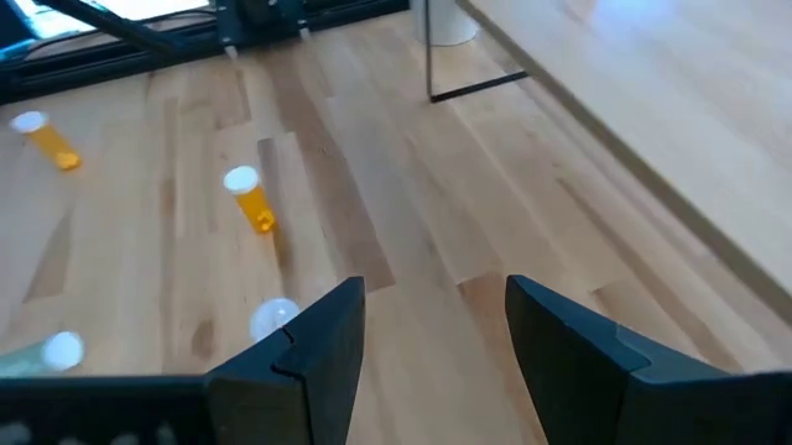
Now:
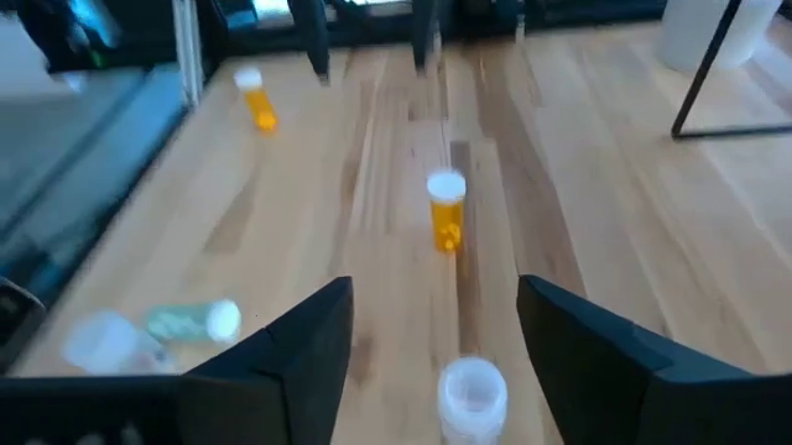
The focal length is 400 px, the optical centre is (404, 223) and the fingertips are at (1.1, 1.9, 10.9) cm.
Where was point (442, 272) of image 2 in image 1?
[263, 252]
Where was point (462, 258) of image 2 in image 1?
[278, 236]
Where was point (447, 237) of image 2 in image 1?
[263, 222]
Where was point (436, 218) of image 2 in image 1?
[247, 208]
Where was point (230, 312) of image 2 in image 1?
[71, 343]
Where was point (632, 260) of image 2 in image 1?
[408, 203]
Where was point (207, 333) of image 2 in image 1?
[48, 368]
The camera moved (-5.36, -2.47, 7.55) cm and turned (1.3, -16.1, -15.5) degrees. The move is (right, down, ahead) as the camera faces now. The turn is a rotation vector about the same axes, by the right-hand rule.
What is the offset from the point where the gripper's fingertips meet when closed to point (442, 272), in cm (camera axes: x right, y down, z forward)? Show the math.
In image 1: (263, 252)
Lens distortion: small
With the camera's turn undone = (263, 252) rotated by (-1.3, 16.1, 15.5) degrees = (376, 237)
Parallax in x = 376 - 442 = -66 px
Pixels from centre = 376 - 404 = -28 px
Depth = (focal length * move right - pixels from centre * move ahead) / parallax = (400 * (-5.36) - (-28) * 7.55) / (-66) = (-2144 - (-211.4)) / (-66) = -1932.6 / (-66) = 29.3 cm
Right of the camera = (x - centre x) * depth / focal length = (442 - 404) * 29.3 / 400 = 2.8 cm
Down from the camera = (y - centre y) * depth / focal length = (272 - 223) * 29.3 / 400 = 3.6 cm
Offset = (right, down, depth) - fingertips = (2.8, 3.6, 29.3) - (1.1, 1.9, 10.9) = (1.7, 1.7, 18.4) cm
Between the fingers? no
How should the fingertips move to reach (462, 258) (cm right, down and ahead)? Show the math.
In image 1: (278, 236)
Lens distortion: small
With the camera's turn undone = (278, 236) rotated by (-1.3, 16.1, 15.5) degrees = (393, 226)
Parallax in x = 393 - 462 = -69 px
Pixels from centre = 393 - 404 = -11 px
Depth = (focal length * move right - pixels from centre * move ahead) / parallax = (400 * (-5.36) - (-11) * 7.55) / (-69) = (-2144 - (-83.05)) / (-69) = -2060.95 / (-69) = 29.9 cm
Right of the camera = (x - centre x) * depth / focal length = (462 - 404) * 29.9 / 400 = 4.3 cm
Down from the camera = (y - centre y) * depth / focal length = (258 - 223) * 29.9 / 400 = 2.6 cm
Offset = (right, down, depth) - fingertips = (4.3, 2.6, 29.9) - (1.1, 1.9, 10.9) = (3.2, 0.7, 19.0) cm
Between the fingers? no
